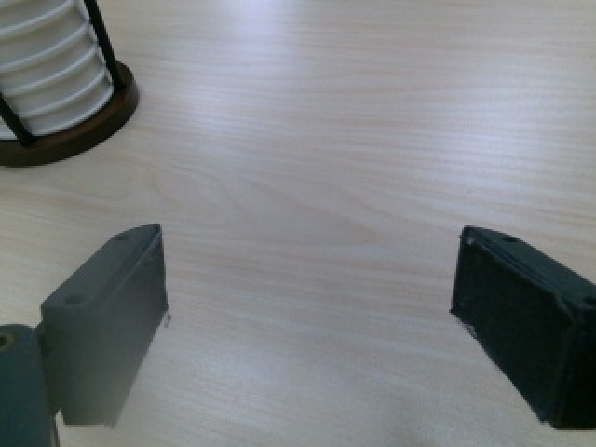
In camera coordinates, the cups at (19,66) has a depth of 18.9 centimetres.
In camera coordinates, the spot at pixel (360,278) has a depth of 16.4 centimetres.
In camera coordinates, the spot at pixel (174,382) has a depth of 13.9 centimetres.
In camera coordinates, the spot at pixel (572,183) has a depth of 19.3 centimetres.
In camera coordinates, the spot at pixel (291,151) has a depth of 21.7 centimetres.
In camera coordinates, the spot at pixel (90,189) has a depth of 20.6 centimetres.
